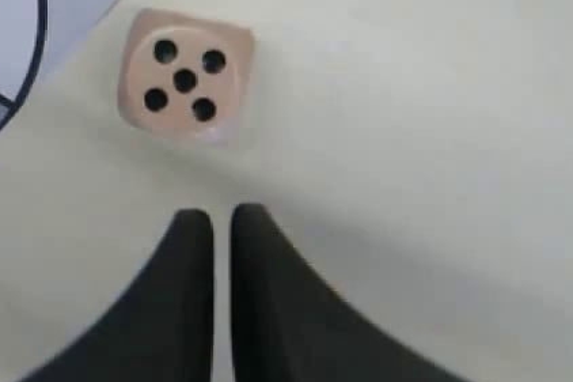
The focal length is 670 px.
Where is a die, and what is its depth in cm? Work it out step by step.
Pixel: (185, 72)
Endpoints: (123, 64), (245, 90)
Size in the image = sqrt((245 - 123)^2 + (90 - 64)^2) = 125 px
Physical size: about 2.9 cm
Depth = focal length * physical size / size in the image = 670 * 2.9 / 125 = 15.5 cm
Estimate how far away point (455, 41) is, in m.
0.18
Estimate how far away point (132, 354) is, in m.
0.07
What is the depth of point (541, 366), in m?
0.19
